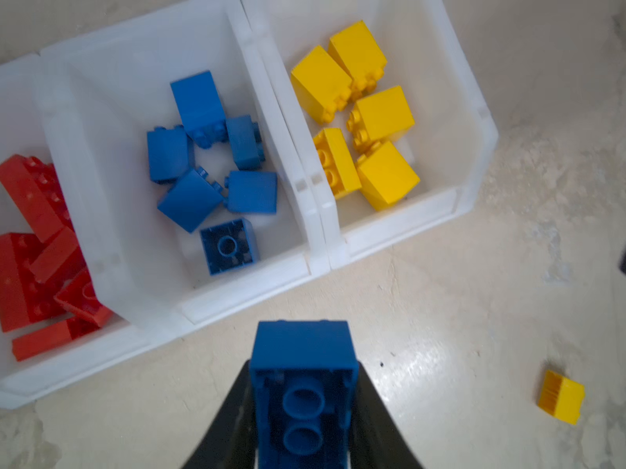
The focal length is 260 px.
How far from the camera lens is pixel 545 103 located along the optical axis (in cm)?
24.9

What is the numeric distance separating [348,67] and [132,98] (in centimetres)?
16.8

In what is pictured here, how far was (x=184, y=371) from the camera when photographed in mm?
219

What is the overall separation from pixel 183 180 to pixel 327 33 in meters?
0.162

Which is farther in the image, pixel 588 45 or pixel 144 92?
pixel 588 45

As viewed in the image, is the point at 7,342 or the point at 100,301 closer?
the point at 100,301

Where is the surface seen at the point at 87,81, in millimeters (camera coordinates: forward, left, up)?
(158, 140, 89)

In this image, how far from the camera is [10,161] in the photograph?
0.186 m

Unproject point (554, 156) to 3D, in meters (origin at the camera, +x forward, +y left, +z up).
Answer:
(0.247, -0.225, 0.068)

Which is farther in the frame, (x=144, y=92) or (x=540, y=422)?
(x=540, y=422)

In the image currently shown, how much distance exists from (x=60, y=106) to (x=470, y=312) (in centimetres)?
32.2

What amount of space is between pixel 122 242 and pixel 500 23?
36.0 cm

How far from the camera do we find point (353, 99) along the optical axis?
0.734 ft

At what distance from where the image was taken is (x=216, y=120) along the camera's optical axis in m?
0.197

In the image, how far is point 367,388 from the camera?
79mm

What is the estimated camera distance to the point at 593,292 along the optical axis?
0.244 m

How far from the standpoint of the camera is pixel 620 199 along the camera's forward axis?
0.820 ft

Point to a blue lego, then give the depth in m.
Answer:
(301,344), 0.079 m
